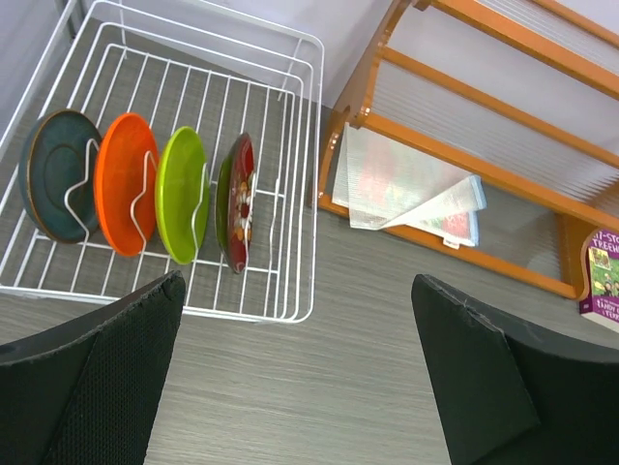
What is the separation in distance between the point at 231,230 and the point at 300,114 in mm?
266

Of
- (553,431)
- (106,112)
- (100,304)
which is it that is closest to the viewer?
(553,431)

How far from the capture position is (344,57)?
1.800 feet

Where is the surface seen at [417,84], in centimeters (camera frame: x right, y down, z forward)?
(15.2, -21.3, 53.8)

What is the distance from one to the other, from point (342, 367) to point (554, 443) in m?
0.426

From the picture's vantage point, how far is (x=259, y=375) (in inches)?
17.41

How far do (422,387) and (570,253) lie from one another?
39.2 centimetres

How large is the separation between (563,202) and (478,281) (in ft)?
0.547

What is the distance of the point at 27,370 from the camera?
0.208ft

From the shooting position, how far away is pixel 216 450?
399 millimetres

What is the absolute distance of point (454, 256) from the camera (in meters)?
0.584

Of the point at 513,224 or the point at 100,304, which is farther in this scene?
the point at 513,224

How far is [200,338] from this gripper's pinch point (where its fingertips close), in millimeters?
329

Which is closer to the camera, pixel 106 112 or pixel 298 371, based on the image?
pixel 298 371

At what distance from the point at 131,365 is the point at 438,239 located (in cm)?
52.6

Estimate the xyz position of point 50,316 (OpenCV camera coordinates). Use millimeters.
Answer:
(-275, 86, 397)

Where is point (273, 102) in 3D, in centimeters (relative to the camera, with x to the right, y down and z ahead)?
(-5.9, -20.8, 59.7)

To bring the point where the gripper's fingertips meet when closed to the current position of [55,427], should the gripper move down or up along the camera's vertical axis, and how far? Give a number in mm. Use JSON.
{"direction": "down", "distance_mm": 18}

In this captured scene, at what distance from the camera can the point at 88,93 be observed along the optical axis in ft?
1.656

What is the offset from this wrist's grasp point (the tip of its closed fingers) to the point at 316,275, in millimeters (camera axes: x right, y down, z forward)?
(12, 37, 365)

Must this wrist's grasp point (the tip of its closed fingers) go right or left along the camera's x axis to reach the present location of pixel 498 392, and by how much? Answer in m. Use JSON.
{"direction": "right", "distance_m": 0.046}

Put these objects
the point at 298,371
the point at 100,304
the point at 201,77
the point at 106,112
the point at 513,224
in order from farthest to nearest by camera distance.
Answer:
1. the point at 513,224
2. the point at 201,77
3. the point at 106,112
4. the point at 298,371
5. the point at 100,304

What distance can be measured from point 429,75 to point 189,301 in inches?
16.87

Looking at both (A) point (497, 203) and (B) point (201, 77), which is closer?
(B) point (201, 77)

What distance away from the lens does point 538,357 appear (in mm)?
71

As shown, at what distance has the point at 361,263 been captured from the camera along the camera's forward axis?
21.38 inches

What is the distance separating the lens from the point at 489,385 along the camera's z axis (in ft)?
0.292
